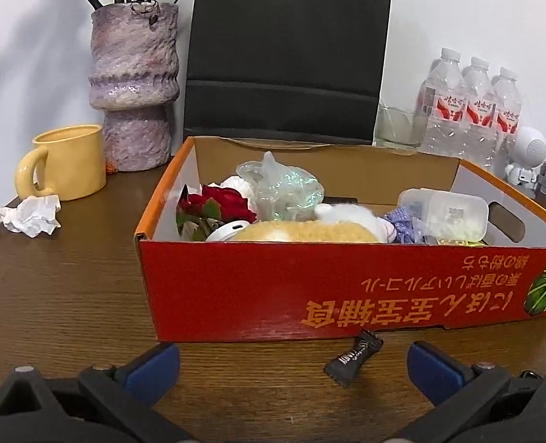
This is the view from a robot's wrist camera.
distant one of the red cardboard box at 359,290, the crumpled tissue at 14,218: crumpled tissue
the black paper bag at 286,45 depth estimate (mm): 422
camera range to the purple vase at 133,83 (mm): 420
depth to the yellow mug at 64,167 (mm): 367
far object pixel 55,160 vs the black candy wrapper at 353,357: pixel 55,160
